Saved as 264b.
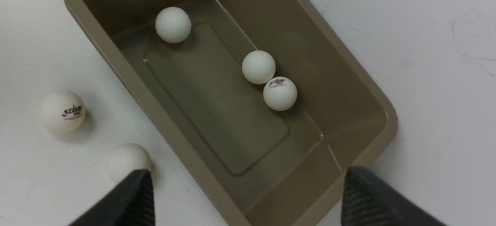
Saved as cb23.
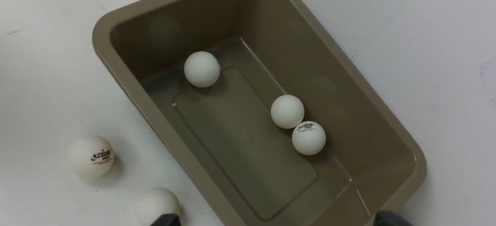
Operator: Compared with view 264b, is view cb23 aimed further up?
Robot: yes
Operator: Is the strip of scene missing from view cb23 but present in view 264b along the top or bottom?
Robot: bottom
